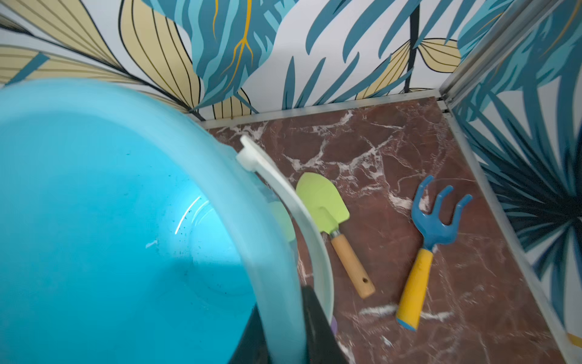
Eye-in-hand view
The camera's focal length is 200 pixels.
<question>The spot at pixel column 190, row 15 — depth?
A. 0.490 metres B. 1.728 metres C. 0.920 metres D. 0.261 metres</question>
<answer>D. 0.261 metres</answer>
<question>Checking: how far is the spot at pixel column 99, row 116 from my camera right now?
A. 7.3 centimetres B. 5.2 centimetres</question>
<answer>A. 7.3 centimetres</answer>
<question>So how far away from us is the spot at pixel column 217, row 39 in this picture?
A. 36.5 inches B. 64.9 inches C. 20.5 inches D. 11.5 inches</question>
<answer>D. 11.5 inches</answer>
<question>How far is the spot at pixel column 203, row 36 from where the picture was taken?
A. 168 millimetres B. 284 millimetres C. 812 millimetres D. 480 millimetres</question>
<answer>B. 284 millimetres</answer>
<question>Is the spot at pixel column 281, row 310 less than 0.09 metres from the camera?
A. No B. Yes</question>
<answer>B. Yes</answer>
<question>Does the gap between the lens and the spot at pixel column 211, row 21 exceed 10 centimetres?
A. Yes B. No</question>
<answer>A. Yes</answer>
